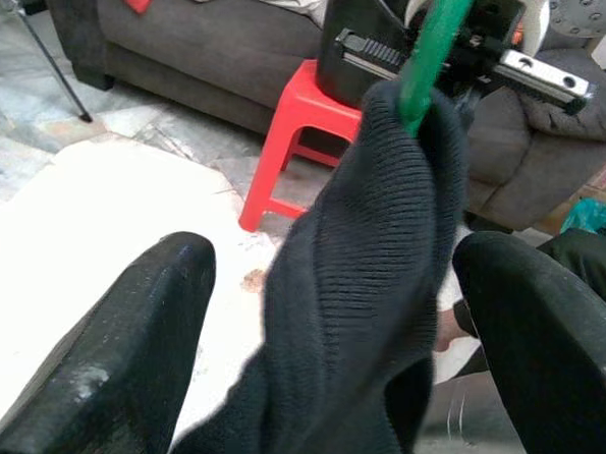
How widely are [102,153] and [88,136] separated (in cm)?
9.2

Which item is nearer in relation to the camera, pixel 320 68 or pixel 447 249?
pixel 447 249

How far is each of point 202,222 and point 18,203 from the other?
0.458 metres

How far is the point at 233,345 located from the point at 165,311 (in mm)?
915

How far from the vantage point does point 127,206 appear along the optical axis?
1132 millimetres

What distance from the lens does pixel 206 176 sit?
130.2cm

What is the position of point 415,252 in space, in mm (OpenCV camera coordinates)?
(21, 5, 78)

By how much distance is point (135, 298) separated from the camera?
68mm

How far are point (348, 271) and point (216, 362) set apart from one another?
0.893m

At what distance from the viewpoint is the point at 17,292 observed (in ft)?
2.972

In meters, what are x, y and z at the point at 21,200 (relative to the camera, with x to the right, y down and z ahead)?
(-0.725, -0.070, 1.066)

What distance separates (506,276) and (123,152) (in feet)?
4.479

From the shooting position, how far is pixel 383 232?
0.267 ft

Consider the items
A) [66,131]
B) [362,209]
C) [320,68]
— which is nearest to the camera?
[362,209]

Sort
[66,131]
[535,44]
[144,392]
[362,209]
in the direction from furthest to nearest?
[66,131] → [535,44] → [362,209] → [144,392]

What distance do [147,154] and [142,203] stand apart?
0.227 m

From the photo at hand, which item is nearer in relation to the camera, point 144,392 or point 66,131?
point 144,392

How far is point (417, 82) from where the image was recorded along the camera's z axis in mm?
82

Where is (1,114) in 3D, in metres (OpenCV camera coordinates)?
(-0.923, -0.345, 1.267)

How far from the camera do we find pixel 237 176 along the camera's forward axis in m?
1.341

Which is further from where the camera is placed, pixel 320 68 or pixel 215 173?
pixel 215 173

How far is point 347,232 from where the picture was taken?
3.36 inches

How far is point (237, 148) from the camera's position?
4.750 feet
